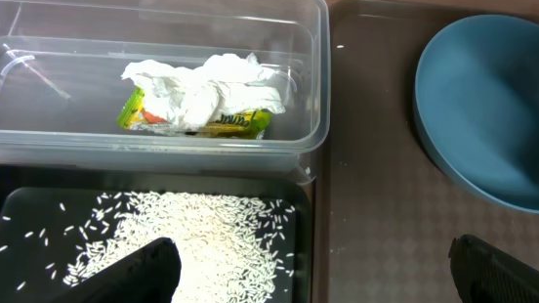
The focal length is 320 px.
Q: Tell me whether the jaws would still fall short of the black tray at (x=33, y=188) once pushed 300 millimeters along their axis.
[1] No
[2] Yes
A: 1
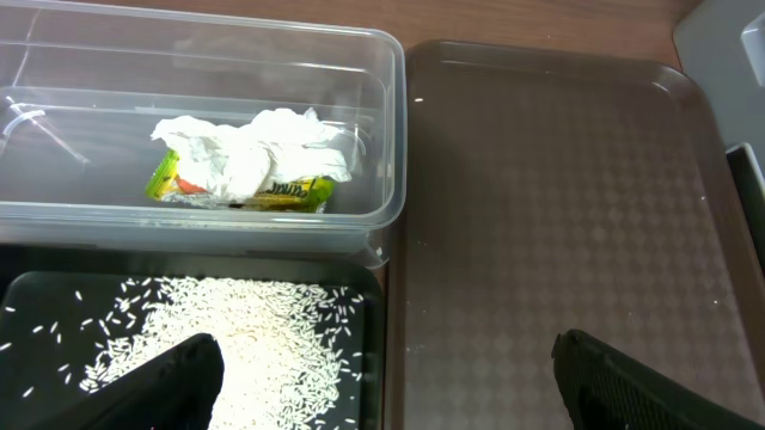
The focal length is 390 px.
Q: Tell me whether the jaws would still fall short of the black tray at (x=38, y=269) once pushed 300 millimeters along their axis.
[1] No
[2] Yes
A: 1
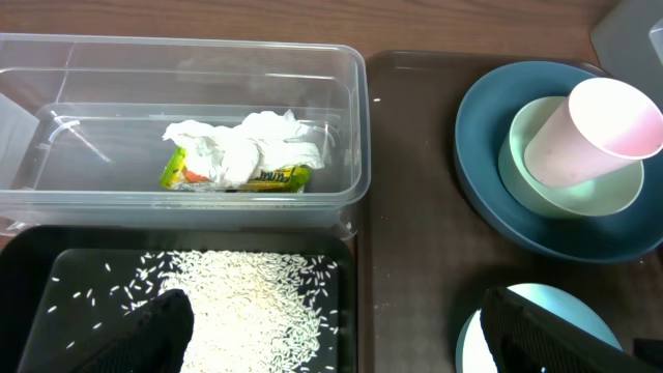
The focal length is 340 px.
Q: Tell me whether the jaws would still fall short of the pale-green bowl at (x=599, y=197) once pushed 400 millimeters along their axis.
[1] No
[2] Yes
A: 1
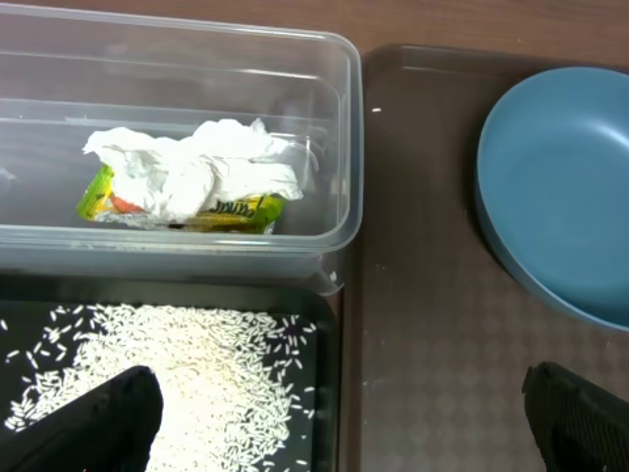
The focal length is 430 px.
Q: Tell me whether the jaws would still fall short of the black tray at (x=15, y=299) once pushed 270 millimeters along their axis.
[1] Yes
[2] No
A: 2
